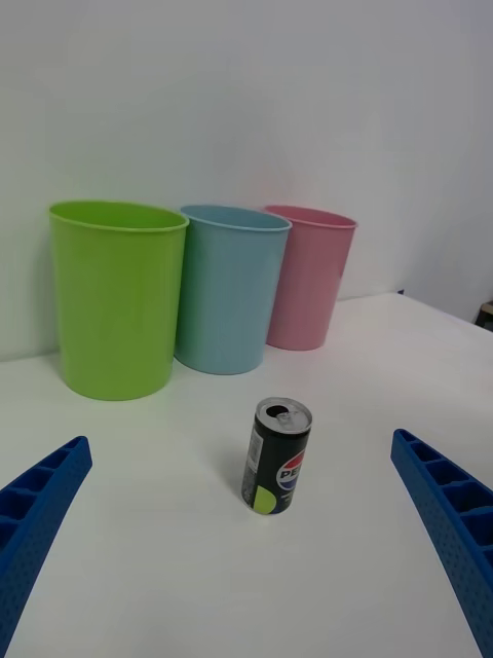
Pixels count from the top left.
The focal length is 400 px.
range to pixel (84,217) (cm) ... 52.9
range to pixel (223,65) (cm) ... 57.8
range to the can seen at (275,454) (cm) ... 35.6
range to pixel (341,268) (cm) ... 67.6
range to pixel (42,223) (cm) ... 52.5
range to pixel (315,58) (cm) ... 66.1
